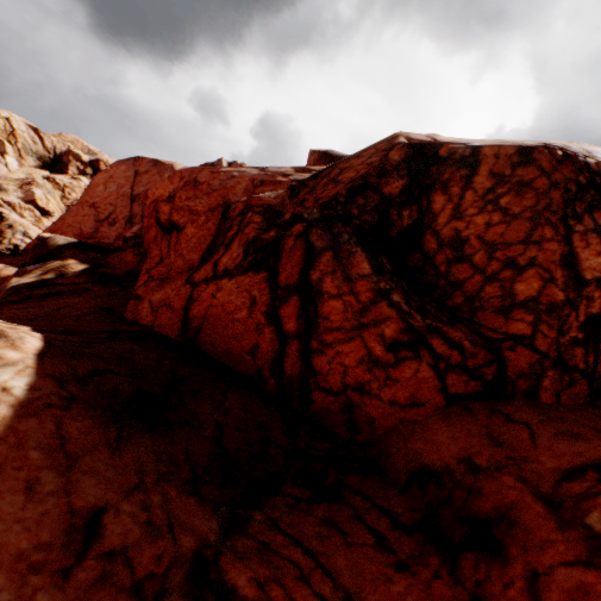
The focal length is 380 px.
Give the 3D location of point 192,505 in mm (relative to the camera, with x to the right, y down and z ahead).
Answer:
(-1524, 2894, 5250)

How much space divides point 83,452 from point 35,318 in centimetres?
758

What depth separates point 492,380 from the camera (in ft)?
25.0

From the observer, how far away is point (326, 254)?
8.70m

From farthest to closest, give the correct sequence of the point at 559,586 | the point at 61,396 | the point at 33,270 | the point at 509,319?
the point at 33,270 → the point at 509,319 → the point at 61,396 → the point at 559,586

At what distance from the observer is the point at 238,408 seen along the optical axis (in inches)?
319

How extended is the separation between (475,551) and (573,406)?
3.58 metres

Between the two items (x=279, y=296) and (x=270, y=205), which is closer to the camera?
(x=279, y=296)

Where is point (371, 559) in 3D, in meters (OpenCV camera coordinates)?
(1.07, 3.89, 5.51)

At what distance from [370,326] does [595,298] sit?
4506 millimetres

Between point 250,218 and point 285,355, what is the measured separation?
4083mm

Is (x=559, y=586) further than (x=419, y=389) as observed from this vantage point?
No

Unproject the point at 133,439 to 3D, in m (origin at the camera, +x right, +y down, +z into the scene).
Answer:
(-2.53, 2.13, 5.72)

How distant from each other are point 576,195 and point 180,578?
9944mm

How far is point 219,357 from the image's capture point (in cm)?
1041

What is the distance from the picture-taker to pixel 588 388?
7546 millimetres

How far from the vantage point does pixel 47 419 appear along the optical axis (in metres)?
5.21

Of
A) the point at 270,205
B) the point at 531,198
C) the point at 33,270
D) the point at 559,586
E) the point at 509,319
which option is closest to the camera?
the point at 559,586

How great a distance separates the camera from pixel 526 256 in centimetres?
799

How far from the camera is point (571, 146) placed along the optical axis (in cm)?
1003

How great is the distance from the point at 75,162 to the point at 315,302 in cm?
6357

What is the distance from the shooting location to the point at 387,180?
992 centimetres

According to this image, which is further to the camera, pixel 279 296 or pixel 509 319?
pixel 279 296
